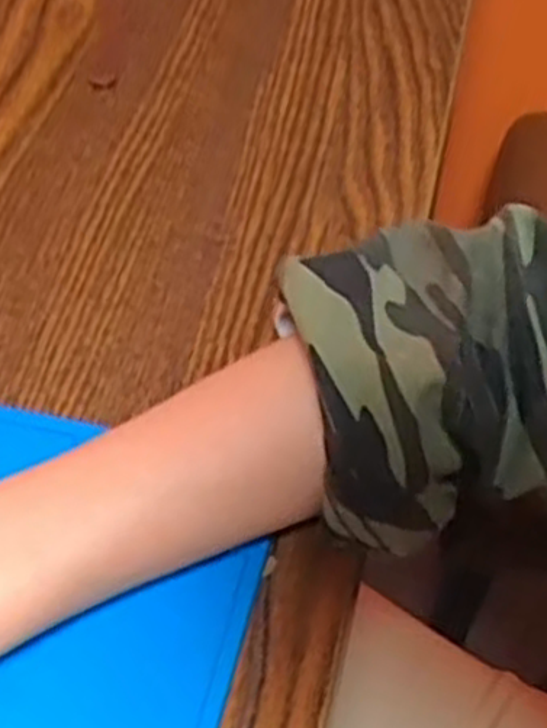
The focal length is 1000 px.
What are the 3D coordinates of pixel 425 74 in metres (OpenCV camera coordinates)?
(0.068, -0.127, 0.463)

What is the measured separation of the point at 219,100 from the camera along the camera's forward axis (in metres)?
0.455

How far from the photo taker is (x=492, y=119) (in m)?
1.034

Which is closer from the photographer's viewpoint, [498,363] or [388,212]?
[498,363]

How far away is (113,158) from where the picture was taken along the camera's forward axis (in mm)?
434

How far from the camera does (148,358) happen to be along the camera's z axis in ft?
1.202

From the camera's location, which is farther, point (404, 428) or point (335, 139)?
point (335, 139)

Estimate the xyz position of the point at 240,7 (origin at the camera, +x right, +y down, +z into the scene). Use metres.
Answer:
(-0.014, -0.162, 0.492)

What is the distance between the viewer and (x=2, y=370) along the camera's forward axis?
36.5 centimetres

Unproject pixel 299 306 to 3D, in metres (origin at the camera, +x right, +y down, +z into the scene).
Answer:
(0.008, -0.017, 0.307)

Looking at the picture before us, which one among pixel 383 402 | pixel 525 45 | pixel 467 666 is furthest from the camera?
pixel 525 45

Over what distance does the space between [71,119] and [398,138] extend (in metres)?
0.139

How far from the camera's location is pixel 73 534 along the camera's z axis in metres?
0.280

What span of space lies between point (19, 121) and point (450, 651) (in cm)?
35.4

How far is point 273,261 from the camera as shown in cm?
39.2

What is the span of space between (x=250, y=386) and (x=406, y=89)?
21.1 centimetres

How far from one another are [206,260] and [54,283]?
0.190 ft

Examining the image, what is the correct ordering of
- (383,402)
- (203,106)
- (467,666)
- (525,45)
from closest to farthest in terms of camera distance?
(383,402) → (203,106) → (467,666) → (525,45)

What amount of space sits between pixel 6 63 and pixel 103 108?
52 millimetres

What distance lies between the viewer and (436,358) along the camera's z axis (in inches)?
11.05

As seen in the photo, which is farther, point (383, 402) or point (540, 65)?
point (540, 65)

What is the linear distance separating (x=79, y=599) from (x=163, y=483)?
0.132ft

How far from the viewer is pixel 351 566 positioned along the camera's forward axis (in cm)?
31.2
